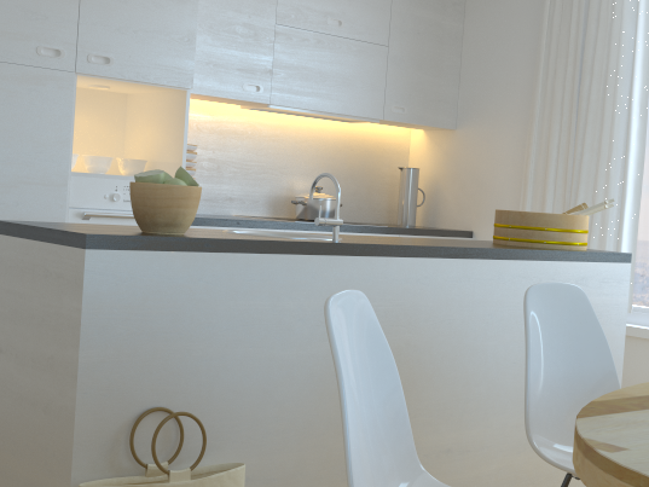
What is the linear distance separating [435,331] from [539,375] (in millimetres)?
847

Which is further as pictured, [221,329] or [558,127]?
[558,127]

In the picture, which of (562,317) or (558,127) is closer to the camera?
(562,317)

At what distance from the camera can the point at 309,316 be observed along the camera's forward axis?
3.24m

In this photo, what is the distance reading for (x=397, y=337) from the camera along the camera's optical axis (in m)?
3.48

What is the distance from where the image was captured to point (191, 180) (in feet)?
10.1

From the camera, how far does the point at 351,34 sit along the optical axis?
19.2 feet

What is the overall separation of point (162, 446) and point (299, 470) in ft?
1.65

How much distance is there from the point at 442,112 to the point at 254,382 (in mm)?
3569

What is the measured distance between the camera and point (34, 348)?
9.72ft

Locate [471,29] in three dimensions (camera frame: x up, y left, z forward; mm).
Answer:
(1279, -881, 6368)

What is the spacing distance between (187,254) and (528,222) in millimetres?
1692

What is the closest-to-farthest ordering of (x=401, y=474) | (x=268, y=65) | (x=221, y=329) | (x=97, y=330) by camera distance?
(x=401, y=474)
(x=97, y=330)
(x=221, y=329)
(x=268, y=65)

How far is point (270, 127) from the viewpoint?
6.05 meters

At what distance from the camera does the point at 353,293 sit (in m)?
2.21

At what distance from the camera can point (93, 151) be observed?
5.35 m

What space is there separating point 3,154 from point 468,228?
115 inches

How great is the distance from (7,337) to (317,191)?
3.15 metres

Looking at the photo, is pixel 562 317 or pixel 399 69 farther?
pixel 399 69

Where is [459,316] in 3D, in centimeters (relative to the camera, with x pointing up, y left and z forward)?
(-25, -46, 366)

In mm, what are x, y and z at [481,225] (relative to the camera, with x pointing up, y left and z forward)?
(107, -923, 6268)

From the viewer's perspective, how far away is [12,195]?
4.50m

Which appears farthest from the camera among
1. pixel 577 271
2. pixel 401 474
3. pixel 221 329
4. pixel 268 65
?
pixel 268 65
